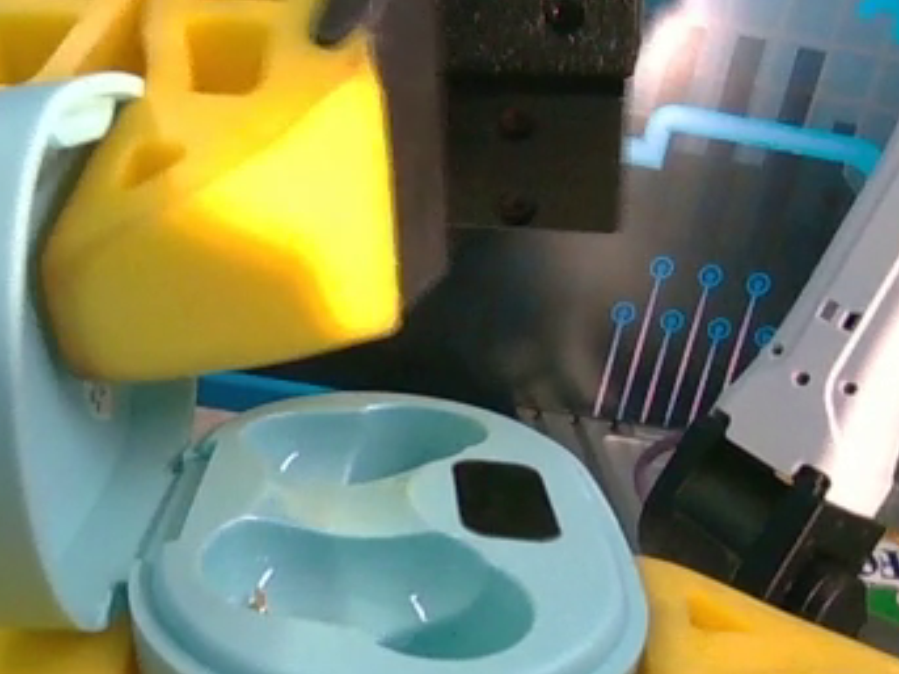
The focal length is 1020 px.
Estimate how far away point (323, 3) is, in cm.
9.8
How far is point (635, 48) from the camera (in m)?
0.145
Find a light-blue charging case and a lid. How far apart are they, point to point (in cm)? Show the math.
Light-blue charging case: at (381, 596), depth ~ 7.5 cm
Lid: at (32, 517), depth ~ 6.4 cm
Offset in the image plane ~ 2.4 cm
Depth offset = 7.5 - 6.4 = 1.1 cm
Straight-line distance = sqrt(offset in the image plane**2 + depth offset**2) = sqrt(2.4**2 + 1.1**2) = 2.6 cm
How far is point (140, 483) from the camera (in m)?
0.082
